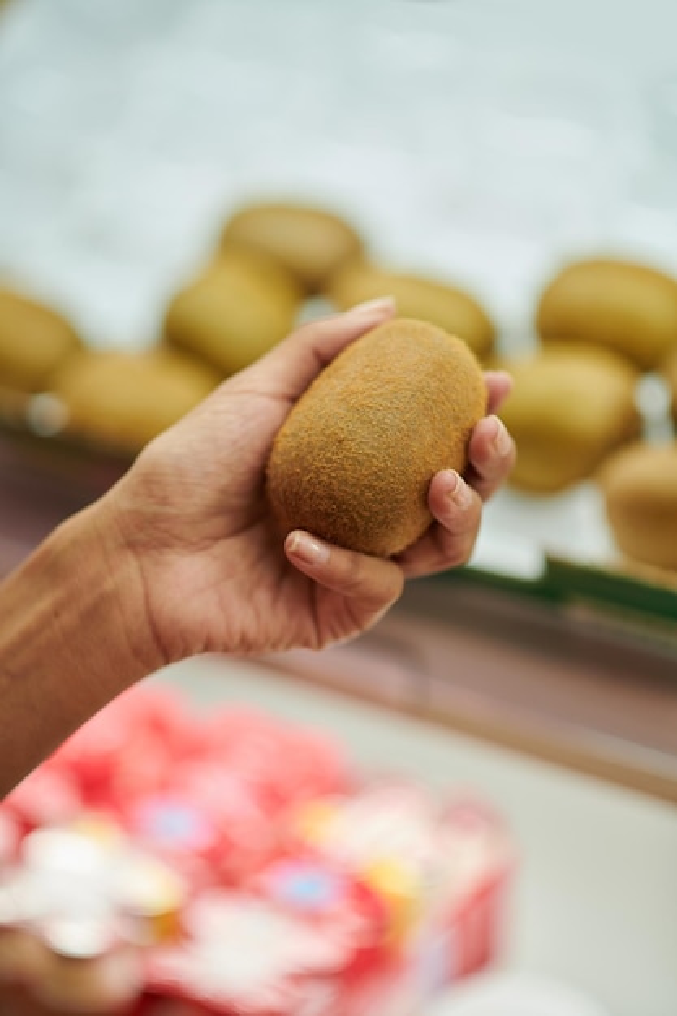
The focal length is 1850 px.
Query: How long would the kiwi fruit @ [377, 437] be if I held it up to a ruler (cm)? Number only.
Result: 6.5
